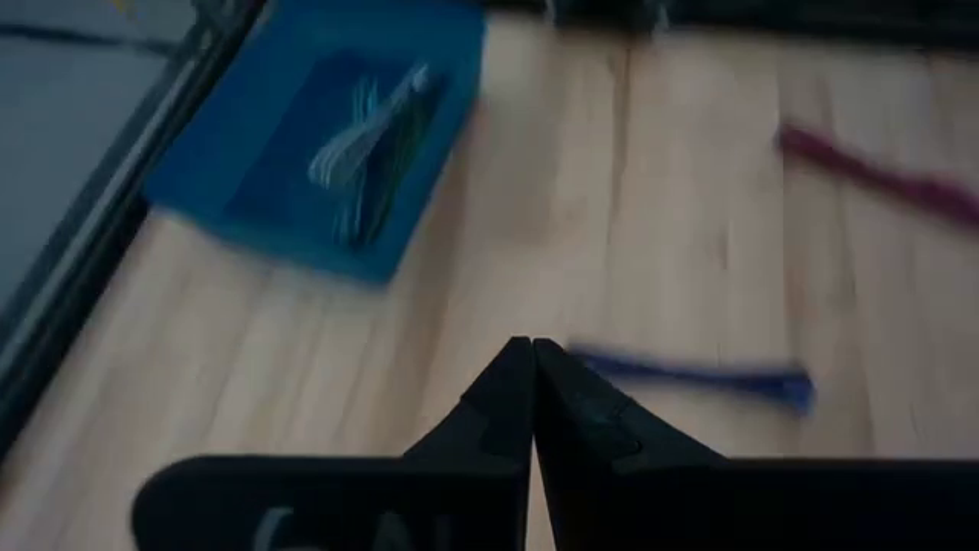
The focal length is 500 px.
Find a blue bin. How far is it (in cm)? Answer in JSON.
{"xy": [230, 175], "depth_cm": 42.3}
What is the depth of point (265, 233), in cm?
34.2
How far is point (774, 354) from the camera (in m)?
0.347
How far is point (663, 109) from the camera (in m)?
0.449
